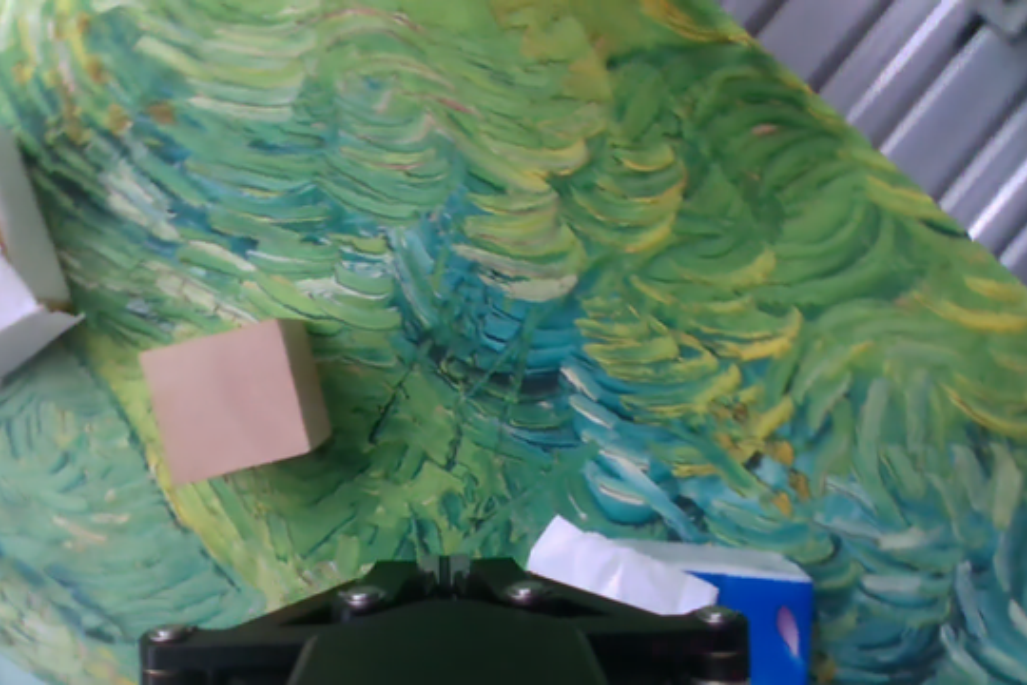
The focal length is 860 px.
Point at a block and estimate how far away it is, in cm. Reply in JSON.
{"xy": [236, 396], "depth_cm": 36.1}
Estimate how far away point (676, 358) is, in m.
0.42
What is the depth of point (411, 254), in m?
0.42
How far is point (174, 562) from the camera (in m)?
0.42
